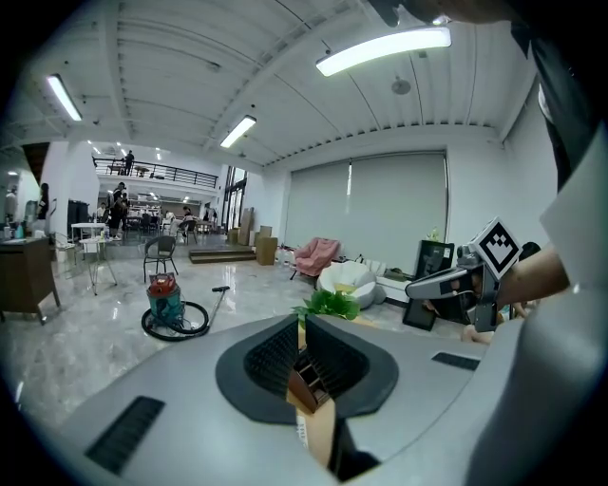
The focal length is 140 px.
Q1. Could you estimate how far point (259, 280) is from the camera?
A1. 248.1 cm

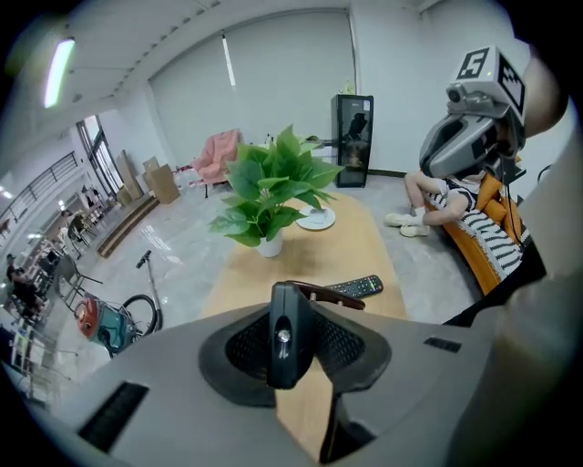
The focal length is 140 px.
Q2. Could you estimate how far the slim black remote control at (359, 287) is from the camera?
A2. 29.3 cm

